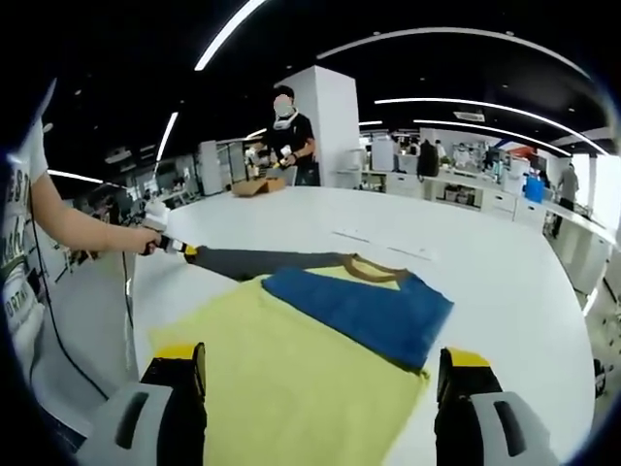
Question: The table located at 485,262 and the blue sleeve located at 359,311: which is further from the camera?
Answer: table

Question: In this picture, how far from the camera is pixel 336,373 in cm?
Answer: 20.5

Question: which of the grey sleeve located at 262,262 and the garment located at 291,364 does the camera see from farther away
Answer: grey sleeve

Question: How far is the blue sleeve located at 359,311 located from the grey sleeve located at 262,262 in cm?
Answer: 25.9

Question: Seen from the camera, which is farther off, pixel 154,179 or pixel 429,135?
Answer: pixel 429,135

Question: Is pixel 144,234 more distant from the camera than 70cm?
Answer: no

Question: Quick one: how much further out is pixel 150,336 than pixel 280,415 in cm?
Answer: 8.6

